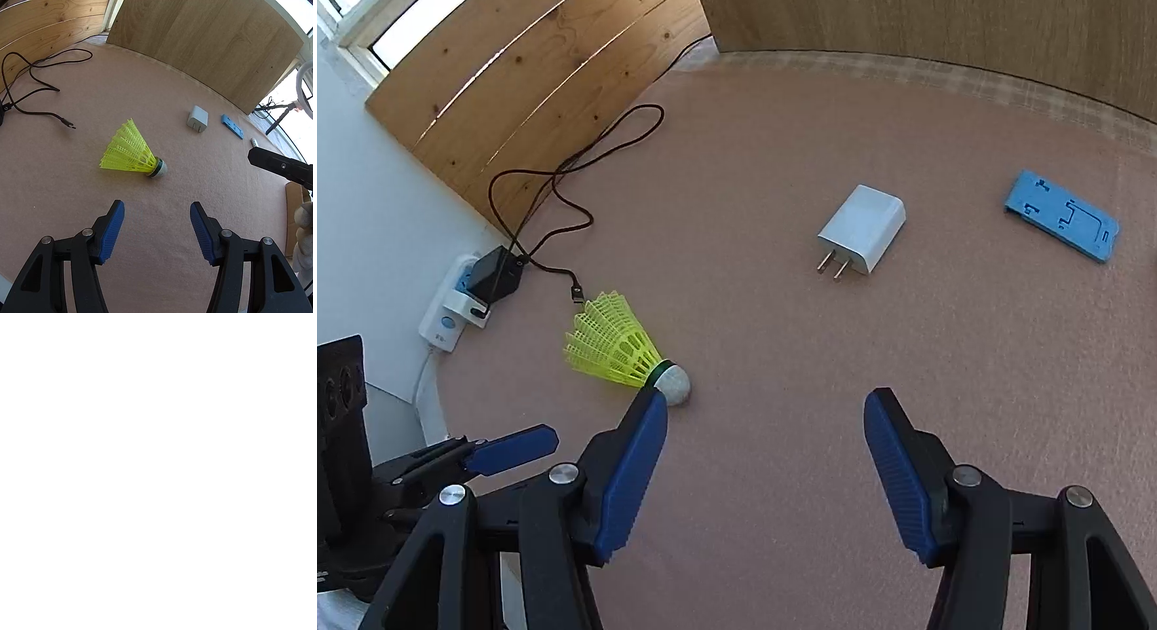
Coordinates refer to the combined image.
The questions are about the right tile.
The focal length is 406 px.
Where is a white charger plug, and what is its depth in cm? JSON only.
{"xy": [861, 236], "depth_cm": 22.7}
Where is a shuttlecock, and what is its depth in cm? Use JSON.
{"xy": [621, 348], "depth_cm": 23.4}
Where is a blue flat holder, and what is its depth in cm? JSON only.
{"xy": [1063, 223], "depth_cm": 19.5}
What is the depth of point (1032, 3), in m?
0.208
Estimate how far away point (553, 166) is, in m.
0.450
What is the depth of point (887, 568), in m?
0.155
